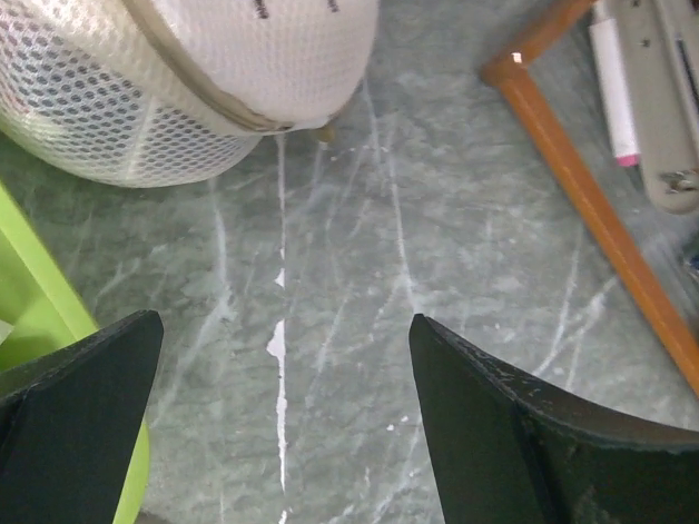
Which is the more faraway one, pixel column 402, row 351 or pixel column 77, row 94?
pixel column 402, row 351
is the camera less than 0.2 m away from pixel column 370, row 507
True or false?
False
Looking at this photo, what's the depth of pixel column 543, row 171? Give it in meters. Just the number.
0.34
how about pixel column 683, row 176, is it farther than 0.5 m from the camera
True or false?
False
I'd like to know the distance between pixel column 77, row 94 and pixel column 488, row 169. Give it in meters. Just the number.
0.24
